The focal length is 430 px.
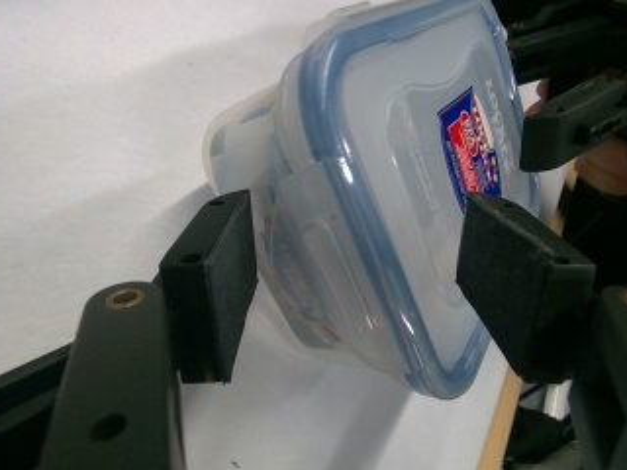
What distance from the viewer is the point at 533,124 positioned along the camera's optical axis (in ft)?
0.469

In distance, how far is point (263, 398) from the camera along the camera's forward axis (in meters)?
0.121

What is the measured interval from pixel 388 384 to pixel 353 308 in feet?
0.227

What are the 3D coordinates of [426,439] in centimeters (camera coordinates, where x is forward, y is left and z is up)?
(14.8, -4.0, -7.2)

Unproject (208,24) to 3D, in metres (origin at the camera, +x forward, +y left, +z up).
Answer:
(0.171, 0.042, 0.084)

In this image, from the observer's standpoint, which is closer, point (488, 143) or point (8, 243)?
point (8, 243)

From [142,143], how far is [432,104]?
87 millimetres

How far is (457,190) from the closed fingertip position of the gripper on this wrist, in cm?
3.1

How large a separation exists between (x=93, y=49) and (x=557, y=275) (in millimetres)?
144

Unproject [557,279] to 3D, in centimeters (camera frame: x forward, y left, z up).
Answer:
(6.5, -3.9, -0.7)

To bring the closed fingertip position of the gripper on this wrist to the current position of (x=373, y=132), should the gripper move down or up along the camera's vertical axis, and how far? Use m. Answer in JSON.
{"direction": "up", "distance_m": 0.025}

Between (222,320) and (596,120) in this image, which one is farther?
(596,120)

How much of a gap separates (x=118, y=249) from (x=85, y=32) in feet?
0.244

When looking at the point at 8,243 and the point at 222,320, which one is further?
the point at 8,243

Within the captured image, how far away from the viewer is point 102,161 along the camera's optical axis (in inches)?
4.82

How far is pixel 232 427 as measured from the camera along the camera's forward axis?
11.3cm

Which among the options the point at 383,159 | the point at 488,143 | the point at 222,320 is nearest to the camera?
the point at 222,320

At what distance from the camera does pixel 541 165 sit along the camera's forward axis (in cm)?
15.0

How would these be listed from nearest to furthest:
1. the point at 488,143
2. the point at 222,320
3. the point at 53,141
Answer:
the point at 222,320 < the point at 53,141 < the point at 488,143

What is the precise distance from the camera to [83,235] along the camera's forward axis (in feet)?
0.364

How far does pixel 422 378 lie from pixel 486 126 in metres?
0.091

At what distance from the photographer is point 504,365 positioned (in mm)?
192

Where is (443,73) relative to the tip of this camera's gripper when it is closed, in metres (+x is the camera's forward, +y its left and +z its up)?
(0.012, -0.024, 0.050)

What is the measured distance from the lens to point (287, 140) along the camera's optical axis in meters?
0.086

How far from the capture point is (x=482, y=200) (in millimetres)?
89

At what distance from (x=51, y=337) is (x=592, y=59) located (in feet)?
0.774

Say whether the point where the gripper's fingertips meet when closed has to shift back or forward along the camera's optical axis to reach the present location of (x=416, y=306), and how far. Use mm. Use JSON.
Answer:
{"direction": "back", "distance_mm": 19}
